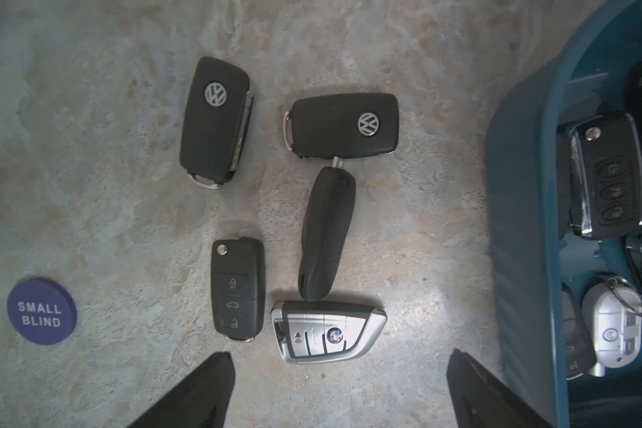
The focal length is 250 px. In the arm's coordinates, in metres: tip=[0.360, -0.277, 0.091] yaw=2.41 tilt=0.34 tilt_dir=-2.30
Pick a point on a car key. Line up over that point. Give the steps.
Car key: at (323, 331)
Going straight down, the gripper lands at: (342, 284)
Gap right in the picture ≈ -0.013 m
Gap up in the picture ≈ -0.025 m
Picture right, in the arm's axes = (cos(yaw), sin(yaw)) = (cos(2.41), sin(2.41)) = (-0.744, 0.668)
Picture up, in the arm's axes = (-sin(yaw), cos(yaw)) = (-0.668, -0.744)
Move = gap right × picture right + gap up × picture up = -0.013 × (-0.744, 0.668) + (-0.025) × (-0.668, -0.744) = (0.026, 0.010) m
Goal = tip + move = (0.360, -0.277) + (0.026, 0.010) = (0.386, -0.267) m
Distance to move = √(0.026² + 0.010²) = 0.028 m
Lined up before the move (within 0.02 m)? 0.028 ≥ 0.02, so no
